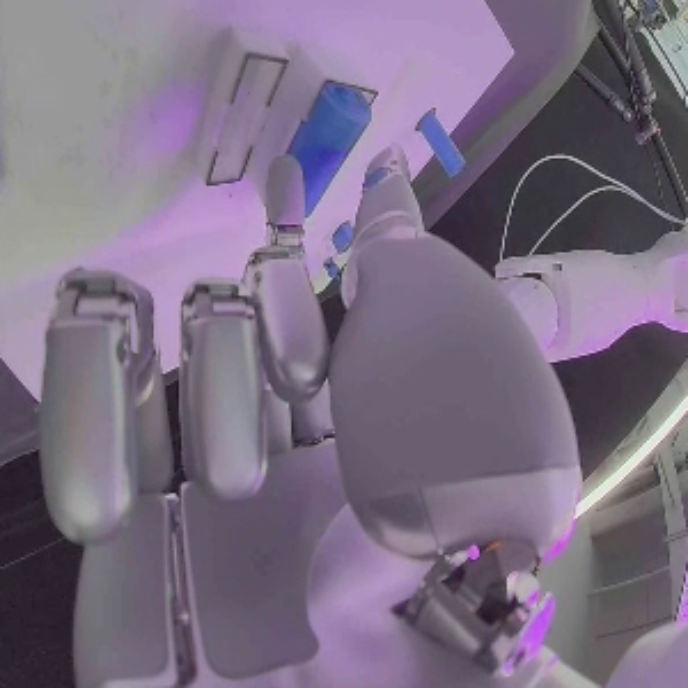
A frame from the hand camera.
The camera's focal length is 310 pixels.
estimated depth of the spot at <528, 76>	292 mm
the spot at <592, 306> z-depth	291 mm
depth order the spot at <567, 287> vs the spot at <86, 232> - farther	the spot at <567, 287>
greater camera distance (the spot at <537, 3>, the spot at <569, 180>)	the spot at <569, 180>
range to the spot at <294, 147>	125 mm
